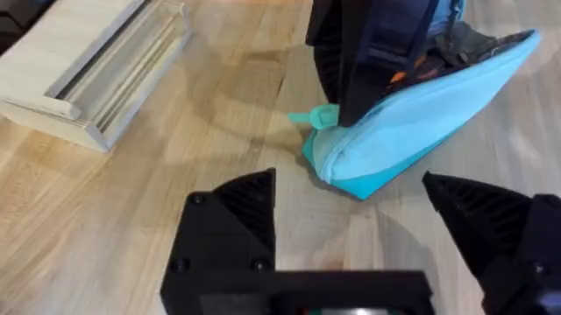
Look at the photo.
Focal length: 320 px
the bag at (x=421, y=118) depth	0.25 m
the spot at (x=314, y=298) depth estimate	0.10 m
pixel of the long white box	(x=95, y=79)
